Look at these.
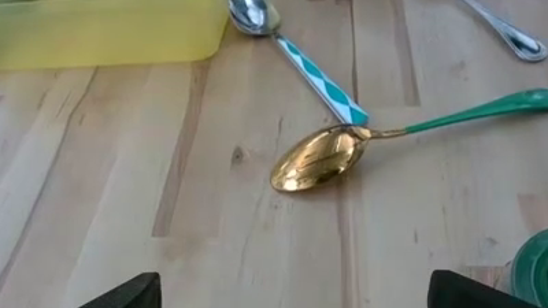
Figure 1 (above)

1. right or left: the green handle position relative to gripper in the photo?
right
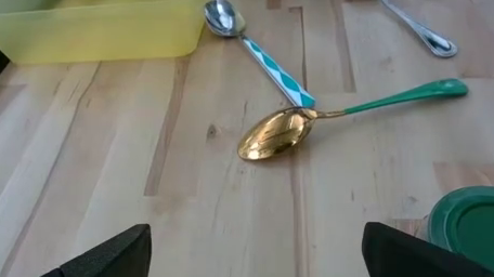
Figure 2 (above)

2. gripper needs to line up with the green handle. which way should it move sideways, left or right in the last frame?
right
